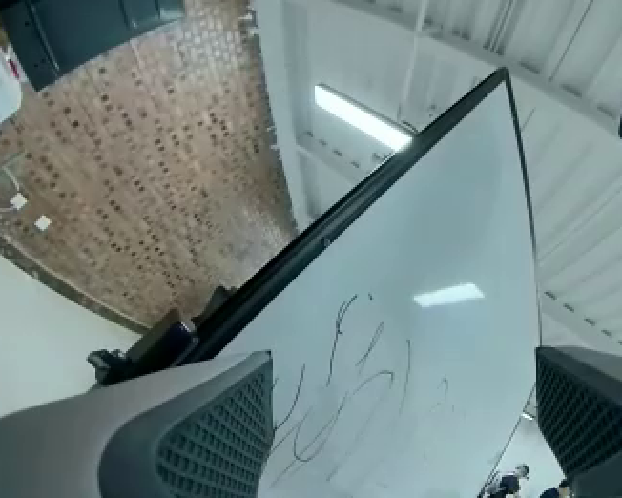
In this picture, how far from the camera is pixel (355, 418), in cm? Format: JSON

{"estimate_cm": 30.2}

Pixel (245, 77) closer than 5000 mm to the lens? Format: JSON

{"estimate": true}

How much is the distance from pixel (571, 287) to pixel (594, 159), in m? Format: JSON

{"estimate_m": 1.317}

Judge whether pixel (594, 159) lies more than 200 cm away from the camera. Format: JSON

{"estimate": false}

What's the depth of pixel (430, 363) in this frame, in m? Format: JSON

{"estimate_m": 0.368}

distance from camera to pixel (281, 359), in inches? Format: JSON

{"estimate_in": 9.4}

